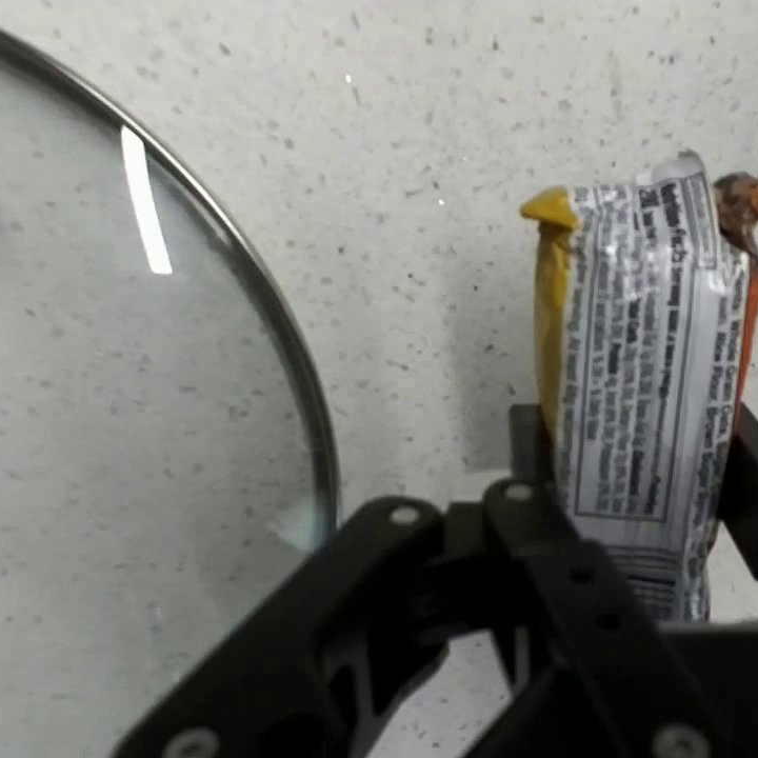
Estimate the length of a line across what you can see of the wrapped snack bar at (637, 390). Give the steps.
Physical size ≈ 3.9 cm
Endpoints: (539, 400), (743, 381)
Size in the image = √((743 - 539)² + (400 - 381)²) = 205 px
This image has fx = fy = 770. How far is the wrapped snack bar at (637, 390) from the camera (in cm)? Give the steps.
Depth = focal length · physical size / size in the image = 770 · 3.9 / 205 = 14.6 cm
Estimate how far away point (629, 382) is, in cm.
14.1
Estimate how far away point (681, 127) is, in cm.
21.4
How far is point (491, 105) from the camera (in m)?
0.211
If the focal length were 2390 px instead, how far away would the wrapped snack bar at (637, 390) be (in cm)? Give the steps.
Depth = focal length · physical size / size in the image = 2390 · 3.9 / 205 = 45.5 cm
